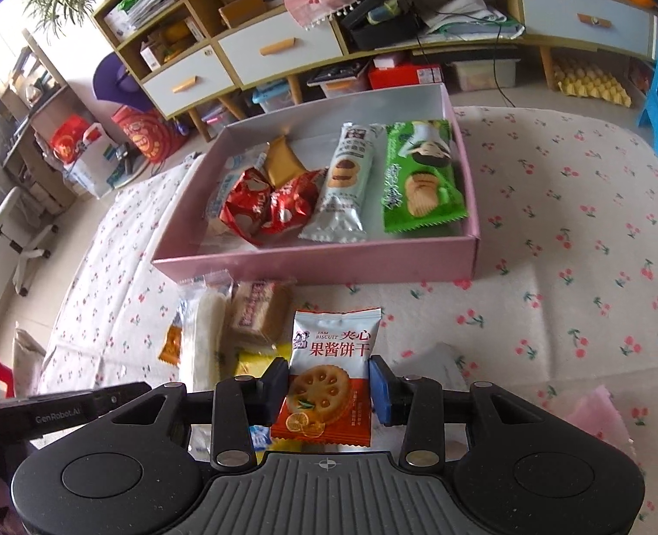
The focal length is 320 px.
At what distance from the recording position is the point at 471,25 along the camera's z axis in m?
0.629

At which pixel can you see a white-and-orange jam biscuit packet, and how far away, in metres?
[328, 377], 0.123 metres

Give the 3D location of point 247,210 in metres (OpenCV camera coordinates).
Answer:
(-0.067, -0.048, 0.260)

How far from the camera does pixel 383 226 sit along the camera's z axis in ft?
0.759

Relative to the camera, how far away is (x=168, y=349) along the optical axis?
0.776 ft

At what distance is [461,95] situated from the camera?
84.9 centimetres

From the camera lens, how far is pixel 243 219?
25.9 centimetres

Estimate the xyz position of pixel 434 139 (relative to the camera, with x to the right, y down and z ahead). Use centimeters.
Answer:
(7.8, -9.6, 22.0)

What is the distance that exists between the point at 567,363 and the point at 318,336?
0.484 ft

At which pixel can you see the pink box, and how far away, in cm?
[310,264], 21.1 cm

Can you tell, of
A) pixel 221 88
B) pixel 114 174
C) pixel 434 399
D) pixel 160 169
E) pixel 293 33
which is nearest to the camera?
pixel 434 399

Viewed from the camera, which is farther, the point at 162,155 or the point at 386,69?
the point at 162,155

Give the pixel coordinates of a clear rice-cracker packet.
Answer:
(207, 334)

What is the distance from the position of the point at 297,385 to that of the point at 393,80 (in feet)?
3.265

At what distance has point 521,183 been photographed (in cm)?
22.6

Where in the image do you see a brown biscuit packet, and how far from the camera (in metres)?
(258, 312), 0.213 metres

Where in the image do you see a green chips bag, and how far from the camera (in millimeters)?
[423, 174], 205 millimeters

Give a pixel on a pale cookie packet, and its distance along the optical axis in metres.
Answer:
(345, 183), 0.242 metres

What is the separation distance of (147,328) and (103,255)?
0.718ft

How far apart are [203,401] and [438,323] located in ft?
0.491

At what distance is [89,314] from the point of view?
332 millimetres

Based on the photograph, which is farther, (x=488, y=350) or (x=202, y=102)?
(x=202, y=102)

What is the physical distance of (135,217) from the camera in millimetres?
415
